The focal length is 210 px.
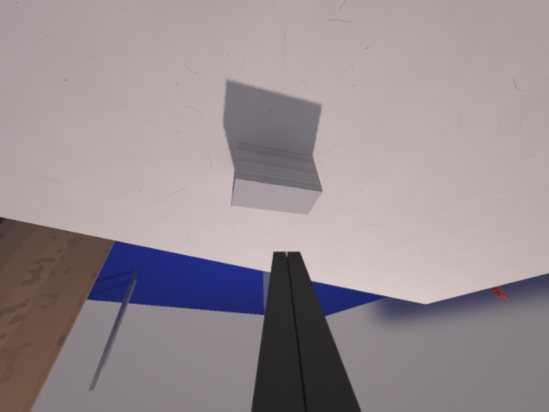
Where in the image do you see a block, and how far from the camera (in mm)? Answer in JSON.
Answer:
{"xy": [274, 179], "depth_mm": 195}

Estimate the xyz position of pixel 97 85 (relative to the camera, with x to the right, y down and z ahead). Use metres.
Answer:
(-0.147, -0.100, 0.171)

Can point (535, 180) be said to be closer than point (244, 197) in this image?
No

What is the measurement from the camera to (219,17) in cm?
14.3

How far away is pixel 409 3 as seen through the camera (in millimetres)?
143

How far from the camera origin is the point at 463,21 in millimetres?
153

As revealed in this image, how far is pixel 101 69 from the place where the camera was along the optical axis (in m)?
0.162

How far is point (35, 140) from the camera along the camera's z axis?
0.204m

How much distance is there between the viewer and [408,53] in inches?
6.55

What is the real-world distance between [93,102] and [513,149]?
17.93 inches

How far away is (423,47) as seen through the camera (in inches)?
6.44

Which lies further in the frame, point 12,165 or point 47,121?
point 12,165

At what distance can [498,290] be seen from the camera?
1.684 m

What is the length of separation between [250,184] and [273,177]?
23 mm

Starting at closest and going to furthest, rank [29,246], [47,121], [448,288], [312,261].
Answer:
[47,121] → [312,261] → [448,288] → [29,246]

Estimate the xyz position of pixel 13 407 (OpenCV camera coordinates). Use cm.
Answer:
(-135.4, 104.3, 106.6)

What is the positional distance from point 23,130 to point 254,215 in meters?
0.257

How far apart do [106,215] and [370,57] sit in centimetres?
37.2
